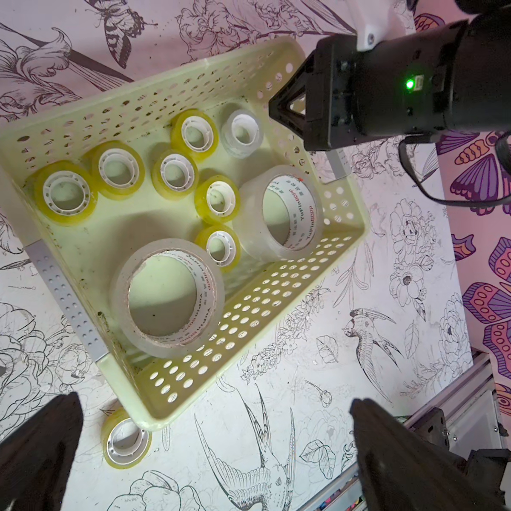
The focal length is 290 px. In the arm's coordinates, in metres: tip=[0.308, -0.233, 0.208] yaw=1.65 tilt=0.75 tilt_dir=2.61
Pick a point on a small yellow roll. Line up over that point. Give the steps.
Small yellow roll: at (193, 121)
Going straight down, the gripper lands at: (118, 335)
Error right in the image ~ 0.065 m
Error up in the image ~ 0.201 m
Image right, in the arm's axes = (cos(yaw), sin(yaw)) = (cos(1.65), sin(1.65)) = (-0.079, 0.997)
Image up, in the arm's axes = (-sin(yaw), cos(yaw)) = (-0.997, -0.079)
Move = error right * image right + error up * image up = 0.065 * (-0.079, 0.997) + 0.201 * (-0.997, -0.079) = (-0.206, 0.049) m
Target = tip + move = (0.308, -0.233) + (-0.206, 0.049) = (0.102, -0.184) m
Length of the move = sqrt((-0.206)**2 + 0.049**2) = 0.212 m
Lined up already (within 0.02 m)? 0.212 >= 0.02, so no
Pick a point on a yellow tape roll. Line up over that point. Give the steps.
Yellow tape roll: at (114, 156)
Going straight down, the gripper lands at: (118, 335)
Error right in the image ~ -0.010 m
Error up in the image ~ 0.154 m
Image right, in the arm's axes = (cos(yaw), sin(yaw)) = (cos(1.65), sin(1.65)) = (-0.079, 0.997)
Image up, in the arm's axes = (-sin(yaw), cos(yaw)) = (-0.997, -0.079)
Move = error right * image right + error up * image up = -0.010 * (-0.079, 0.997) + 0.154 * (-0.997, -0.079) = (-0.153, -0.022) m
Target = tip + move = (0.308, -0.233) + (-0.153, -0.022) = (0.155, -0.255) m
Length of the move = sqrt((-0.153)**2 + (-0.022)**2) = 0.155 m
Lined up already (within 0.02 m)? 0.155 >= 0.02, so no
